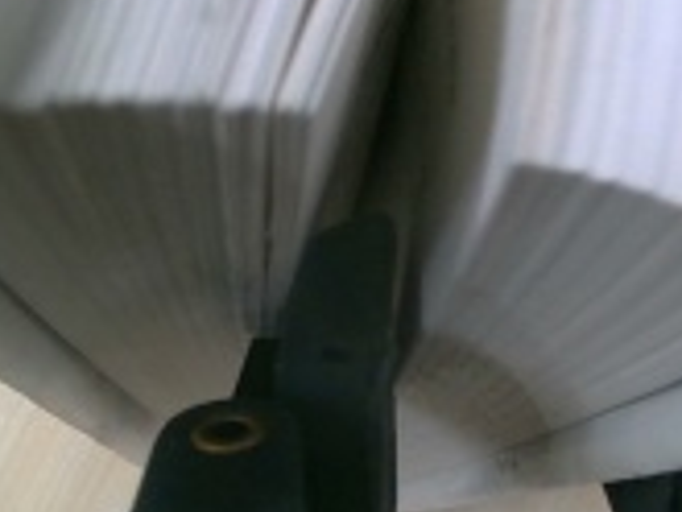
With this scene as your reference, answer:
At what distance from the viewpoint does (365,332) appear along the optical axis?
3.30 inches

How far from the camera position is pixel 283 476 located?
6.7cm

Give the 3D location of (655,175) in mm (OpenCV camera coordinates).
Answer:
(20, -5, 57)

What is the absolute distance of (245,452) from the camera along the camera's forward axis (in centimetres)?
7.0

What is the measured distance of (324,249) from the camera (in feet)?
0.29

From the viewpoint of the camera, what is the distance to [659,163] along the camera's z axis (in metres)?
0.06

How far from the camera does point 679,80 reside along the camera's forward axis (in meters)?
0.06

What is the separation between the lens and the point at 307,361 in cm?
8.2

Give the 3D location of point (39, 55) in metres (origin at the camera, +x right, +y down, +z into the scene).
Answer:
(-0.021, -0.014, 0.065)

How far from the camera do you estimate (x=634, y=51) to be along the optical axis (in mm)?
59

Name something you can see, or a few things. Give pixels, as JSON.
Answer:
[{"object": "white book", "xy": [398, 47]}]
